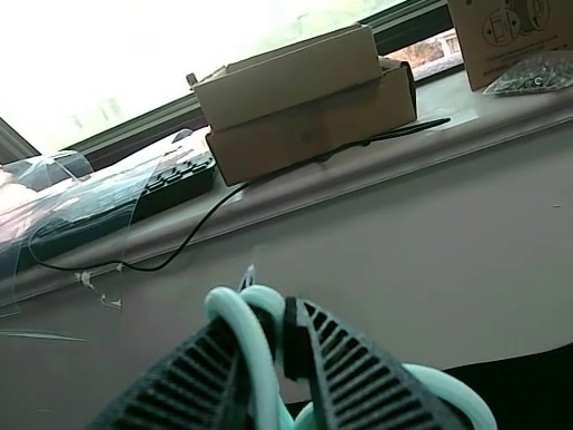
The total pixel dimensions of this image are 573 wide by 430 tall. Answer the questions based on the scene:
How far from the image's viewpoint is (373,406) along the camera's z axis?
9.7 cm

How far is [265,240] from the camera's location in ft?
1.616

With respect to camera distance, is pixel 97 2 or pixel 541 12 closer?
pixel 541 12

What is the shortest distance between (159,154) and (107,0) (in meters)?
0.374

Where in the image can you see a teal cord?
[235, 318]

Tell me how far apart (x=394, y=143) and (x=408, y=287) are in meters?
0.157

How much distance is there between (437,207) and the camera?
444 millimetres

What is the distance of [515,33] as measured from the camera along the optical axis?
443 mm

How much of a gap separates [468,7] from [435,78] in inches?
5.36

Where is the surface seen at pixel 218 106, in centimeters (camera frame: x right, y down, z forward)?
(-5.7, -9.2, 43.4)

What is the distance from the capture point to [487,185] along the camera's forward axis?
425 millimetres

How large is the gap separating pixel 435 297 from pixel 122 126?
698 mm

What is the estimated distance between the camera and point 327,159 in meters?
0.445

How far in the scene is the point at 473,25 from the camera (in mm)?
447

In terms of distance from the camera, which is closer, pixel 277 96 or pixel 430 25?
pixel 277 96

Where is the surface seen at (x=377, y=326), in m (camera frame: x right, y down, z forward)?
(0.097, 0.119, 0.525)

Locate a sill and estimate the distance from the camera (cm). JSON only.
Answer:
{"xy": [504, 130], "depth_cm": 39.5}

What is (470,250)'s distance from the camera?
0.458 meters
